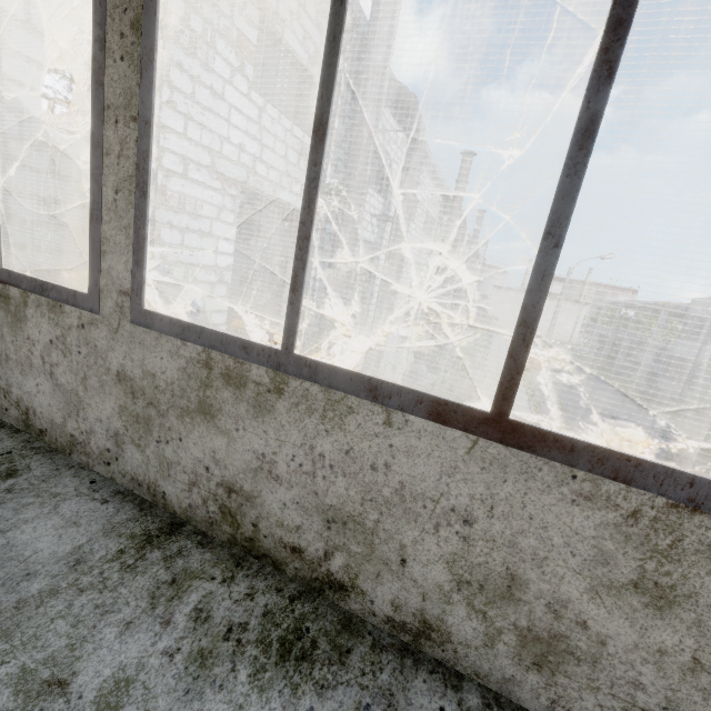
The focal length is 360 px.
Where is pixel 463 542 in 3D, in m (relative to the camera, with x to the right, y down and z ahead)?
(0.34, 0.58, 1.10)

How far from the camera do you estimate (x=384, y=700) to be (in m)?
1.05

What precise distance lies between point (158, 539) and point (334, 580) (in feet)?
2.45

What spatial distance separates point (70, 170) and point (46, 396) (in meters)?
3.37

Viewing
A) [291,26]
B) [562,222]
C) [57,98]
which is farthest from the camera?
[291,26]

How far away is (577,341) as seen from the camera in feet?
225

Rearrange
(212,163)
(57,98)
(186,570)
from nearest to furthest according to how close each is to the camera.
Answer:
1. (186,570)
2. (57,98)
3. (212,163)

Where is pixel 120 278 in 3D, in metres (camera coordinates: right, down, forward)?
(-0.99, -0.33, 1.50)

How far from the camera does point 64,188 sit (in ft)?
12.7

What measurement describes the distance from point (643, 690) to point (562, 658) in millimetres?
195

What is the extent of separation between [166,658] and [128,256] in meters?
1.42

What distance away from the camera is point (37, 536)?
1359 mm

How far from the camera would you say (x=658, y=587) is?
3.01 feet

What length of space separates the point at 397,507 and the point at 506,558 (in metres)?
0.35

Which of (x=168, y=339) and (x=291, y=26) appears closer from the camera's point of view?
(x=168, y=339)

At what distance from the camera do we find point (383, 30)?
23.1 feet

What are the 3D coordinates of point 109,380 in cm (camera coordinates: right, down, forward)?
(-113, 11, 163)

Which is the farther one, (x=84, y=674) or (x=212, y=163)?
(x=212, y=163)

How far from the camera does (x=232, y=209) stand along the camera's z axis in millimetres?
6145

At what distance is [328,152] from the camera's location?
111 centimetres

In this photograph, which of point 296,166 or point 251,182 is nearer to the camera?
point 251,182

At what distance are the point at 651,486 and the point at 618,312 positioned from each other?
2092 inches

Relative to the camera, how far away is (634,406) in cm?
2689
